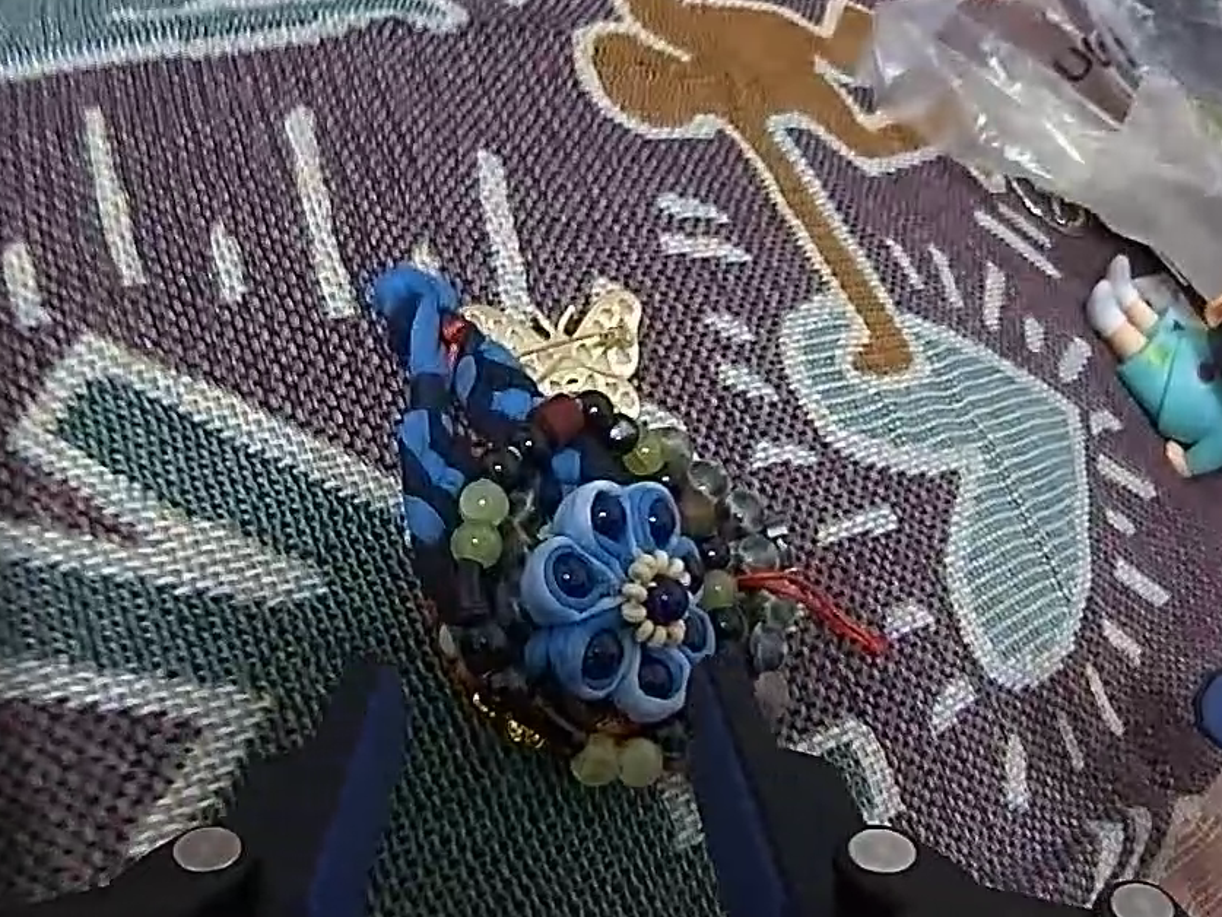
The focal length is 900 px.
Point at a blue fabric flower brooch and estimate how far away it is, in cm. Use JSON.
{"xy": [590, 561], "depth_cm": 13.8}
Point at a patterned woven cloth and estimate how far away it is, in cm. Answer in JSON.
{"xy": [145, 27], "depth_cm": 19.6}
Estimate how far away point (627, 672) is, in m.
0.136
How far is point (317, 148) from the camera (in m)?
0.195
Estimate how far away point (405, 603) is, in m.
0.153
